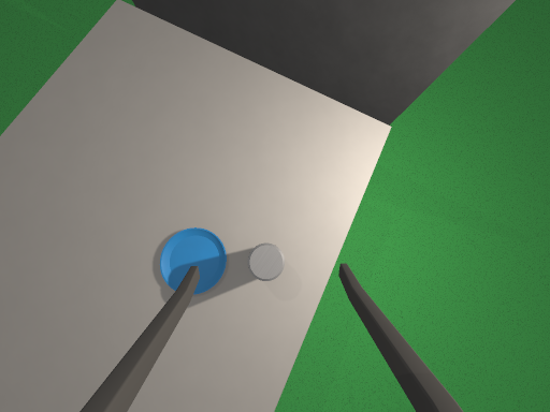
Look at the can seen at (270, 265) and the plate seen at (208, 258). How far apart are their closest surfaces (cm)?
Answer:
5.2
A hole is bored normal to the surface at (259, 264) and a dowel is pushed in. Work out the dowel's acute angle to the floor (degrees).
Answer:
90
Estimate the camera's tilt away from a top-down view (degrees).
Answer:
12
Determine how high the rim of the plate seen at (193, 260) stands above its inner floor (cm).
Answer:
0.9
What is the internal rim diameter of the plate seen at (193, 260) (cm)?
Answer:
13.7
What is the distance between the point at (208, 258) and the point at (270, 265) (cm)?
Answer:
17.8
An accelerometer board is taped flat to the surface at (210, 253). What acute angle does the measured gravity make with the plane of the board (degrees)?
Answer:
90
